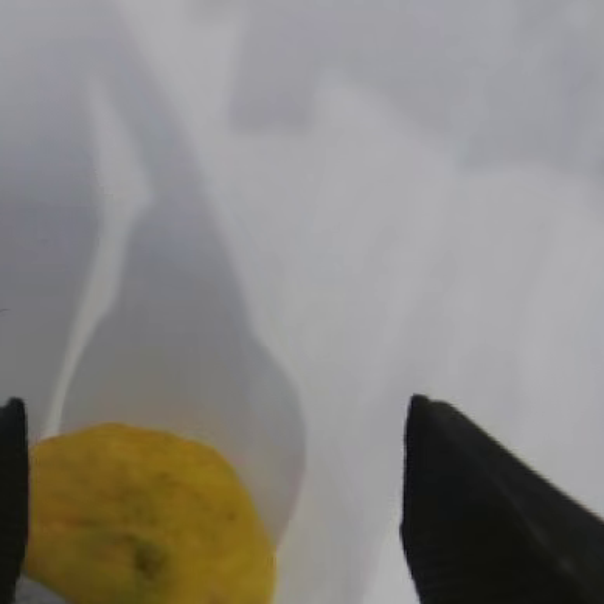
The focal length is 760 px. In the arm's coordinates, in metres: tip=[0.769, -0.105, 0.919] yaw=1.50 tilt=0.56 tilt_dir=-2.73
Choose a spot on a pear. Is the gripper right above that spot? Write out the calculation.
Pear: at (151, 548)
Spot straight below the gripper: (309, 397)
Gap right in the picture ≈ -0.027 m
Gap up in the picture ≈ -0.029 m
Picture right, in the arm's axes = (cos(yaw), sin(yaw)) = (cos(1.50), sin(1.50)) = (0.071, 0.997)
Picture up, in the arm's axes = (-sin(yaw), cos(yaw)) = (-0.997, 0.071)
Move = gap right × picture right + gap up × picture up = -0.027 × (0.071, 0.997) + (-0.029) × (-0.997, 0.071) = (0.027, -0.029) m
Goal = tip + move = (0.769, -0.105) + (0.027, -0.029) = (0.796, -0.134) m
Distance to move = √(0.027² + (-0.029)²) = 0.040 m
Lined up (within 0.02 m)? 0.040 ≥ 0.02, so no
